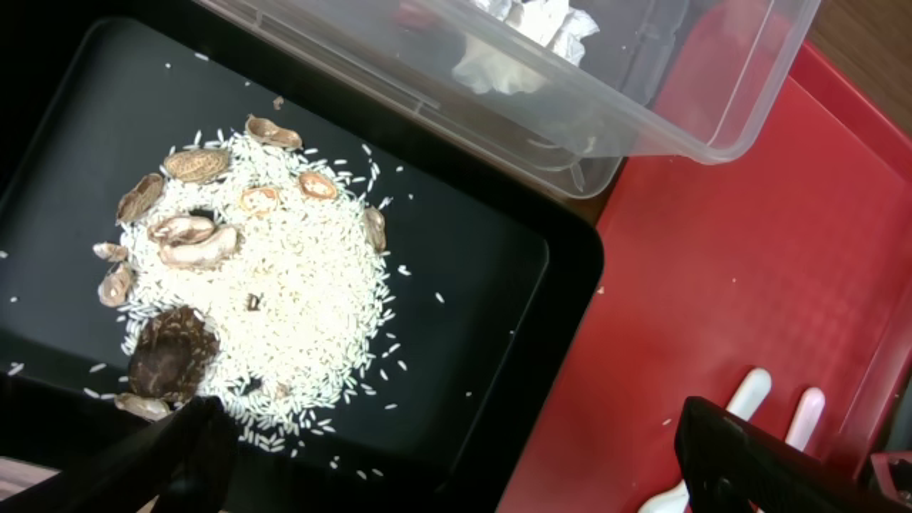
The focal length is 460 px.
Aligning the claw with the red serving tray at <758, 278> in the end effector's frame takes 0.210 m right and 0.081 m down.
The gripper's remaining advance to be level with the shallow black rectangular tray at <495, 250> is 0.165 m.
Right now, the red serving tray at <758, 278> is 0.308 m from the gripper tips.
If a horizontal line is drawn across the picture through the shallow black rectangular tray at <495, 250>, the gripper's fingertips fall below it.
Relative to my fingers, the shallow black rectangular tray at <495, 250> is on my right.
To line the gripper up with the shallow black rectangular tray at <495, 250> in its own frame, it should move 0.022 m right and 0.038 m down.
